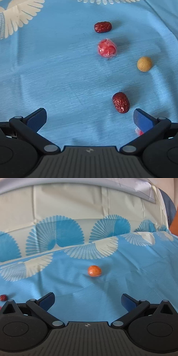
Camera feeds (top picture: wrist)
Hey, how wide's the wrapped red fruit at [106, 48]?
30 millimeters.
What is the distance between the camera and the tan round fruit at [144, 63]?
201 millimeters.
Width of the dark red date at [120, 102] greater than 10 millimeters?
Yep.
